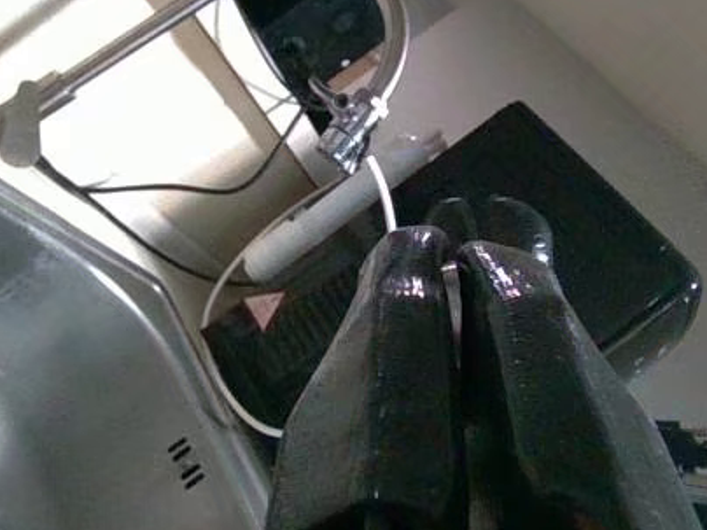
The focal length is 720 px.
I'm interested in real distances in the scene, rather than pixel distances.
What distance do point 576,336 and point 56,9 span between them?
23.19 inches

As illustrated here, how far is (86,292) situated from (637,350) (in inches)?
20.44

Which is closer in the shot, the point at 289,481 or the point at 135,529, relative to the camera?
the point at 289,481

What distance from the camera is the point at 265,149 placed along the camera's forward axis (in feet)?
2.671

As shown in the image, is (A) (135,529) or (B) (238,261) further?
(B) (238,261)

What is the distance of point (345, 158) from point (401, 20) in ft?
0.345

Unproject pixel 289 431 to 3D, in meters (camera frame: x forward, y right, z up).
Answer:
(0.069, -0.006, -0.016)

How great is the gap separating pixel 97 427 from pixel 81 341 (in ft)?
0.258

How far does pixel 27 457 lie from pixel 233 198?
35.3cm

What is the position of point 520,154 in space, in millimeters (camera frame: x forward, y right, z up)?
(768, 184, 120)

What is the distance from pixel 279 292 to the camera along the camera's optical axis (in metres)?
0.770

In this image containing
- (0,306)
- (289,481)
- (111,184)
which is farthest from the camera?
(111,184)

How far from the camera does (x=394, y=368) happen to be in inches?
2.61

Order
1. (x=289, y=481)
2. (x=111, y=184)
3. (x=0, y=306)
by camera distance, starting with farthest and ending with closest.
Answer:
(x=111, y=184)
(x=0, y=306)
(x=289, y=481)

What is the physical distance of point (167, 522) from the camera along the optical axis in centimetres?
63.0

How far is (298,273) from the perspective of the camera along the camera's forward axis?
2.548 ft

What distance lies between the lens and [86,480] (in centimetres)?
65.3

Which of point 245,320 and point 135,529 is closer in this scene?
point 135,529

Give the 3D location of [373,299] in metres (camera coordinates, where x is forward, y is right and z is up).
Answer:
(0.077, 0.002, -0.004)

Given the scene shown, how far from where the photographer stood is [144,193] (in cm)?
78.1

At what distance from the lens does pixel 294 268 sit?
78.1 centimetres

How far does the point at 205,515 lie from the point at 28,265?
25.6 cm

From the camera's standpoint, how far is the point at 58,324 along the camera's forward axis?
0.648 m
